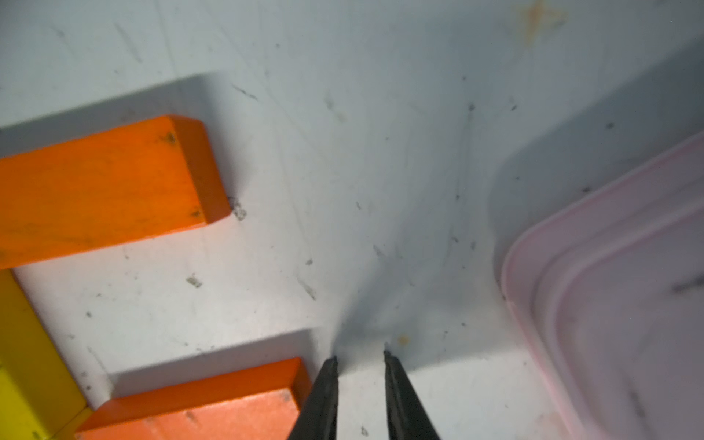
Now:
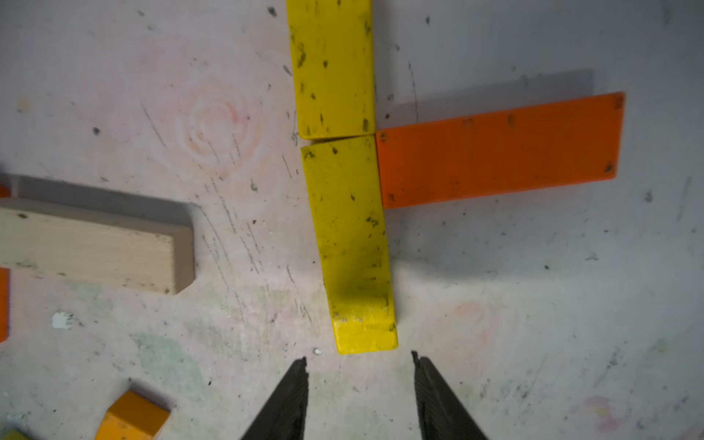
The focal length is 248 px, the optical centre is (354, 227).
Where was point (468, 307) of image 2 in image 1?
out of view
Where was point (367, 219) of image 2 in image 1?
out of view
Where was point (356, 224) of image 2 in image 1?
out of view
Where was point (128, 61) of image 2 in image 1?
out of view
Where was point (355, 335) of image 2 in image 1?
out of view
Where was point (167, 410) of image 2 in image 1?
out of view
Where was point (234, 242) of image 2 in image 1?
out of view
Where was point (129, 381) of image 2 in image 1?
out of view
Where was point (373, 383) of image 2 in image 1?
out of view
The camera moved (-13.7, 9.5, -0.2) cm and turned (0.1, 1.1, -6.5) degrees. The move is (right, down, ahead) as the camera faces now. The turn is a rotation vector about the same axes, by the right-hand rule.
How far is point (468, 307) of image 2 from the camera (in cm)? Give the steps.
In image 1: out of view, so can't triangulate
Depth by eye ~ 12.4 cm
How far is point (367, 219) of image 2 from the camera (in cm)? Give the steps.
In image 1: out of view, so can't triangulate
Depth by eye ~ 10.3 cm
